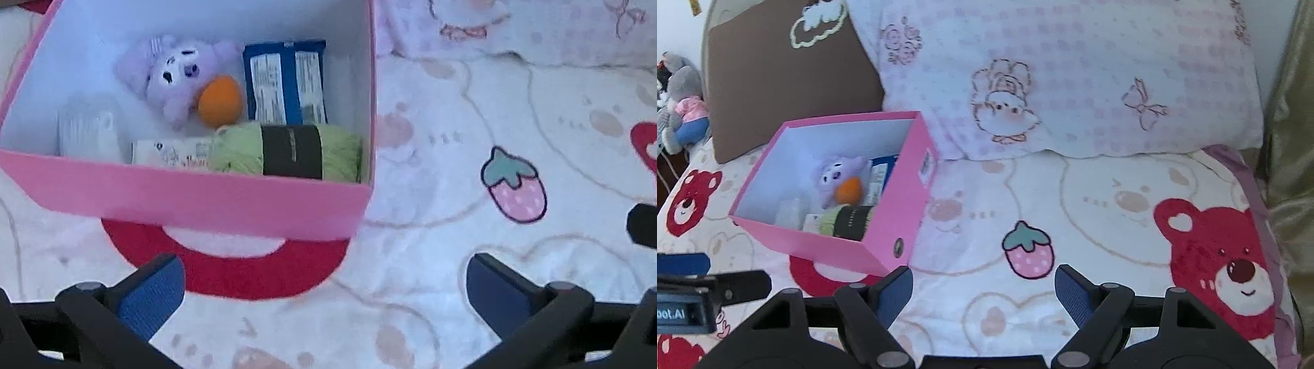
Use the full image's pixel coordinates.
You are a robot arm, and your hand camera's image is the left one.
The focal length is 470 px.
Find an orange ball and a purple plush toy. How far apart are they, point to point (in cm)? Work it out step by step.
Orange ball: at (220, 100), depth ≈ 40.9 cm
Purple plush toy: at (181, 71), depth ≈ 41.3 cm
Gap in the image plane ≈ 4.8 cm
Depth gap = 41.3 − 40.9 = 0.4 cm
Total distance = √(gap in the image plane² + depth gap²) = √(4.8² + 0.4²) = 4.8 cm
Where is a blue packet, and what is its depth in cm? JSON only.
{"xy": [288, 80], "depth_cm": 43.4}
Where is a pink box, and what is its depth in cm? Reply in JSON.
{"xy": [203, 199], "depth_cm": 32.0}
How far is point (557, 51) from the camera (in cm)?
48.4
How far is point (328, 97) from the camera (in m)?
0.444
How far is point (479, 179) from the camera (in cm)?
42.0
